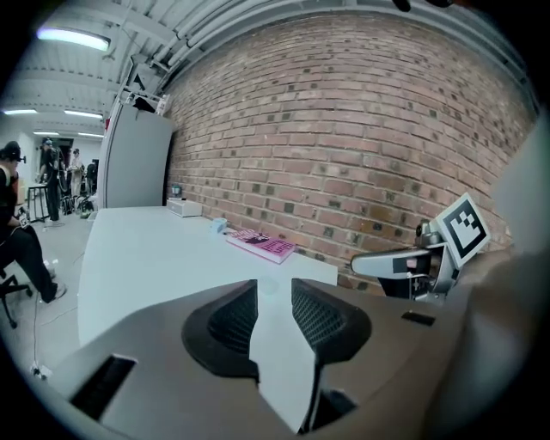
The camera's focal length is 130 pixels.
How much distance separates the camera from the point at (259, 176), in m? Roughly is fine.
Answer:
roughly 0.59 m
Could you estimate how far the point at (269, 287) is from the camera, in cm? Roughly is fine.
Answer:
roughly 29 cm
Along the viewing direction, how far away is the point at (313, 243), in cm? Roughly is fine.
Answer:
roughly 50 cm
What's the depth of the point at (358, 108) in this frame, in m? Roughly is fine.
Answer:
roughly 0.37 m
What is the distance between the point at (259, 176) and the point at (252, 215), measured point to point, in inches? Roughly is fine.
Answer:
roughly 7 in
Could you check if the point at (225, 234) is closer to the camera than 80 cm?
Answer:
yes
